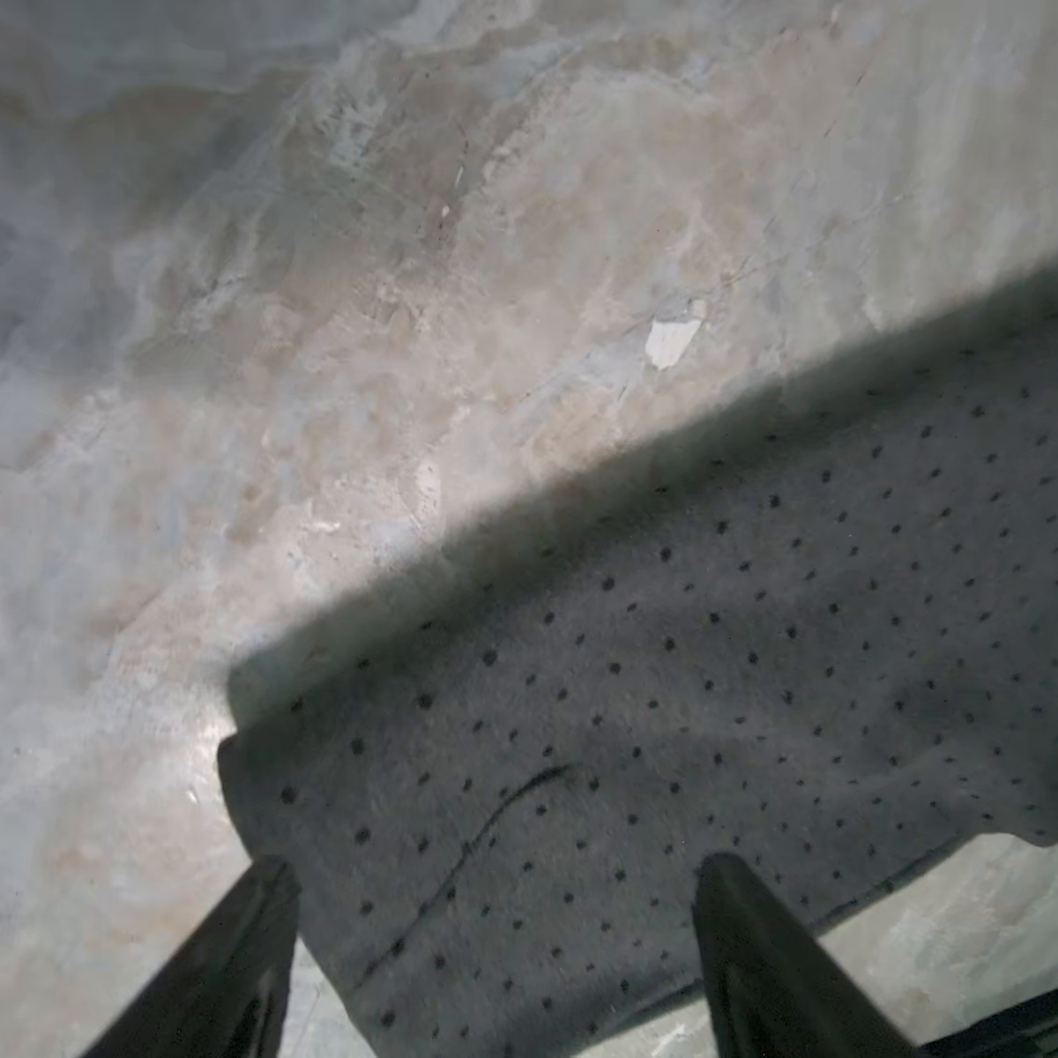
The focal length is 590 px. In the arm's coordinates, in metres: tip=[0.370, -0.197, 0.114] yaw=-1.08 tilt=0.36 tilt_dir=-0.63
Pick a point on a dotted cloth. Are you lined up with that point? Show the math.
Dotted cloth: pixel (791, 681)
Spot straight below the gripper: (392, 601)
Gap right in the image ~ 0.146 m
Gap up in the image ~ -0.044 m
Image right, in the arm's axes = (cos(yaw), sin(yaw)) = (cos(-1.08), sin(-1.08)) = (0.471, -0.882)
Image up, in the arm's axes = (-sin(yaw), cos(yaw)) = (0.882, 0.471)
Move = gap right * image right + gap up * image up = 0.146 * (0.471, -0.882) + (-0.044) * (0.882, 0.471) = (0.030, -0.149) m
Target = tip + move = (0.370, -0.197) + (0.030, -0.149) = (0.400, -0.346) m
Length of the move = sqrt(0.030**2 + (-0.149)**2) = 0.152 m
Lined up (within 0.02 m)? 0.152 >= 0.02, so no
